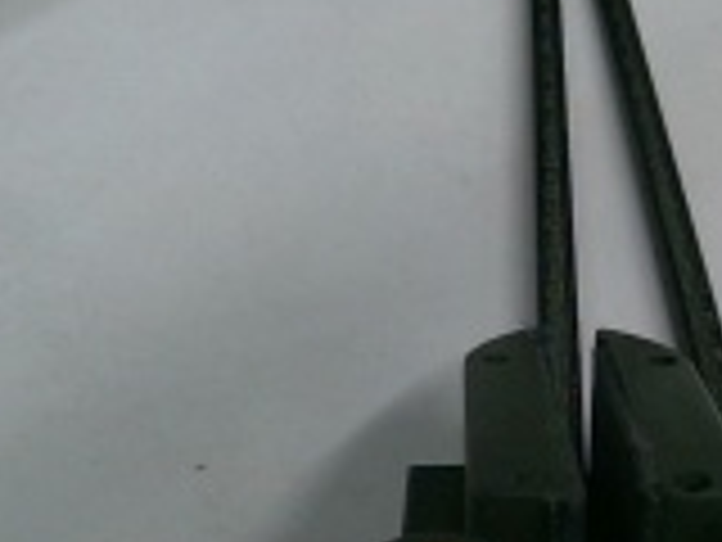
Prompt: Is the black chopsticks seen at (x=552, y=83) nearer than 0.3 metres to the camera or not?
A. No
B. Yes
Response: B.

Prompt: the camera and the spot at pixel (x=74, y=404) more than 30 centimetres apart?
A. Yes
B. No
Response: B.

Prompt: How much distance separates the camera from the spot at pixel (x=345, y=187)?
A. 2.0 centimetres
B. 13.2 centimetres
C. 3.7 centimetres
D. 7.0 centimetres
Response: B.

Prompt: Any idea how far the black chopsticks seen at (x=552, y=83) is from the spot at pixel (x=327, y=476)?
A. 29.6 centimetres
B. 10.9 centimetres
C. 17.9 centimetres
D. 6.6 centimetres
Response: D.

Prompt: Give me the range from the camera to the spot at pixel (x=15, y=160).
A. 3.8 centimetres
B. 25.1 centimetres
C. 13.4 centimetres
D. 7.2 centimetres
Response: C.

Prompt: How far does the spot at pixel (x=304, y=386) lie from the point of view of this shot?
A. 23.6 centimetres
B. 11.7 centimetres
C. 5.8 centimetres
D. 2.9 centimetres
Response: B.

